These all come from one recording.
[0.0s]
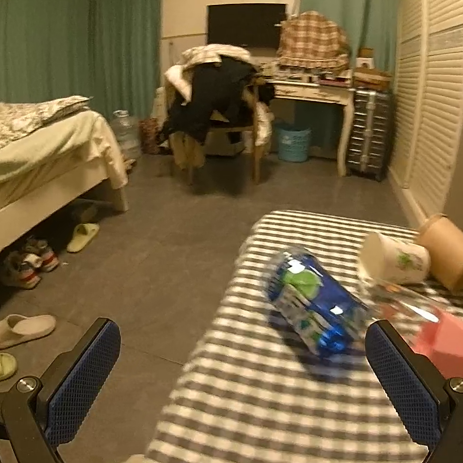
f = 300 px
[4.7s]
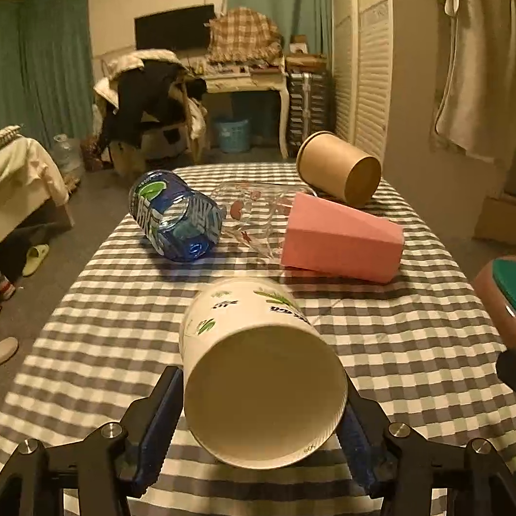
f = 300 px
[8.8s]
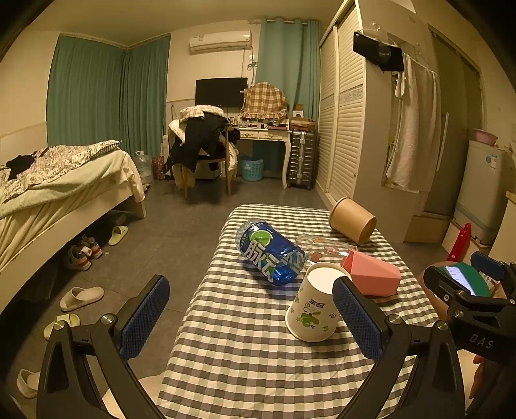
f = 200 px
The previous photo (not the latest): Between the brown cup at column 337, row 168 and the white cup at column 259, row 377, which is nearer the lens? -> The white cup
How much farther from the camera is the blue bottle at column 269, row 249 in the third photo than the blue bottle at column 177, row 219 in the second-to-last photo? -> 1.4 inches
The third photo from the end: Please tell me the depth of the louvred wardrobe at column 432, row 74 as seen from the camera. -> 51.6 inches
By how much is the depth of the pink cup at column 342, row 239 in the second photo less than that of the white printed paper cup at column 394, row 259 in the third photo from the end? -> 4.4 inches
